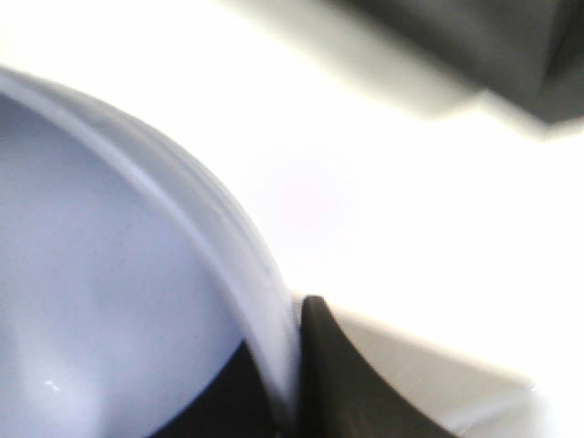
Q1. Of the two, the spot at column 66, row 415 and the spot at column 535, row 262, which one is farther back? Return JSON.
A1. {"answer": "spot at column 535, row 262"}

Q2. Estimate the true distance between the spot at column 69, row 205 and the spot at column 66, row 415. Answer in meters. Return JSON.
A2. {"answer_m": 0.074}

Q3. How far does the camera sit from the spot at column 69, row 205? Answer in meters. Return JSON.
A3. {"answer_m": 0.152}

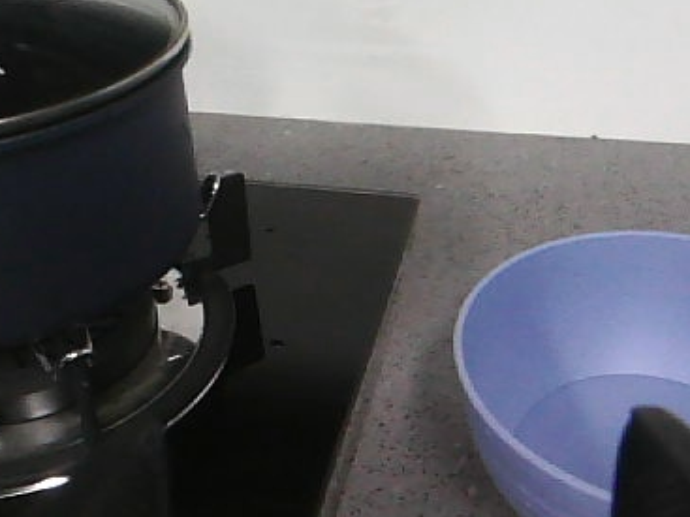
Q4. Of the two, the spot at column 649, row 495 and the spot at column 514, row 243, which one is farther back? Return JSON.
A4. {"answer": "spot at column 514, row 243"}

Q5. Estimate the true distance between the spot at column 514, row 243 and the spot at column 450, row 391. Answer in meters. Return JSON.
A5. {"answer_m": 0.129}

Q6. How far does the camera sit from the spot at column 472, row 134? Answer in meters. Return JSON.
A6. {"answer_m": 0.612}

